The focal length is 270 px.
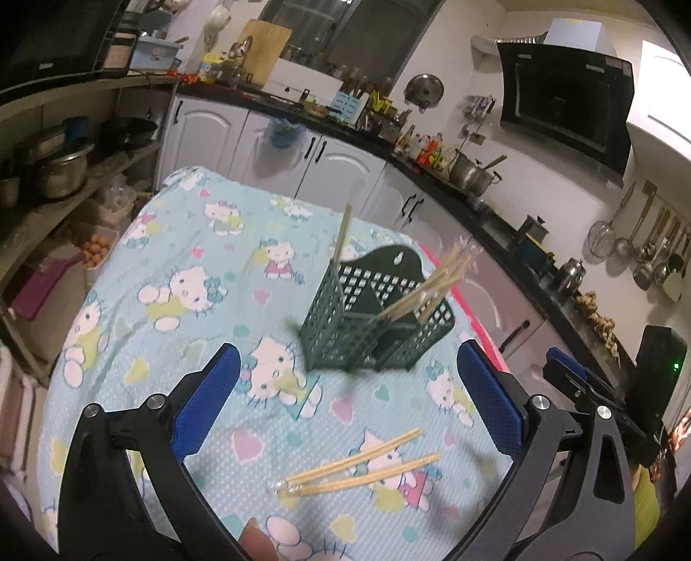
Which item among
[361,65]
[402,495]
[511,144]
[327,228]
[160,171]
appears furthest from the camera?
[361,65]

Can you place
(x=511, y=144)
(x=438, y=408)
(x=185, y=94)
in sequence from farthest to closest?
(x=511, y=144) > (x=185, y=94) > (x=438, y=408)

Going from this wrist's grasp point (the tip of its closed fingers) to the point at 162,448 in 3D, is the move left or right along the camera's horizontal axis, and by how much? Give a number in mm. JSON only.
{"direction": "left", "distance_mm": 48}

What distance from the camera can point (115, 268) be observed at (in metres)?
0.271

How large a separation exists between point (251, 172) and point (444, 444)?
144.8 centimetres

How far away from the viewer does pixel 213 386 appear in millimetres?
84

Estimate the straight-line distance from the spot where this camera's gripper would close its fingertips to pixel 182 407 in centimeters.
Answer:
8.4

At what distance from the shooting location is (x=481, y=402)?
0.086 m

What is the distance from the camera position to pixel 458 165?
1.208 metres

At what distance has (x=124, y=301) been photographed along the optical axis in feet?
0.811

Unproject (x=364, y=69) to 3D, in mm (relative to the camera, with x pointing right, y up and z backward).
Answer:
(145, 1533, -1543)

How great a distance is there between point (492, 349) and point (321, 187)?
48.83 inches

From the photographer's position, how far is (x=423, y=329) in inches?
12.93

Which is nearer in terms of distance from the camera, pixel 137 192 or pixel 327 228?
pixel 327 228

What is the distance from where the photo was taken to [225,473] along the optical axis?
17.4 cm

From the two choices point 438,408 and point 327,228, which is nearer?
point 438,408

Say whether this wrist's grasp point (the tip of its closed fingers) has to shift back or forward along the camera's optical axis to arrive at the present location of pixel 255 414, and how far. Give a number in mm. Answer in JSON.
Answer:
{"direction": "forward", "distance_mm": 108}

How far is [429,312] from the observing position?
0.368 metres

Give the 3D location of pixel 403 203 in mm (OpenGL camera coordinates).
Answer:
(284, 347, -1245)

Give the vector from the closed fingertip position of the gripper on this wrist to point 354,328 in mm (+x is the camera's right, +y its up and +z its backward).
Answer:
(10, -24, -157)

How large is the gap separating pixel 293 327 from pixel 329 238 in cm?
29.9

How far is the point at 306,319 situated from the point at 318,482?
208mm

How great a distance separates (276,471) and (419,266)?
0.306 meters

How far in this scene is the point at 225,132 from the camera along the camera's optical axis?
1130 mm

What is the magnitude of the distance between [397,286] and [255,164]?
1.243 meters

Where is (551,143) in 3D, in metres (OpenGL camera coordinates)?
(1.137, 0.723, -0.998)
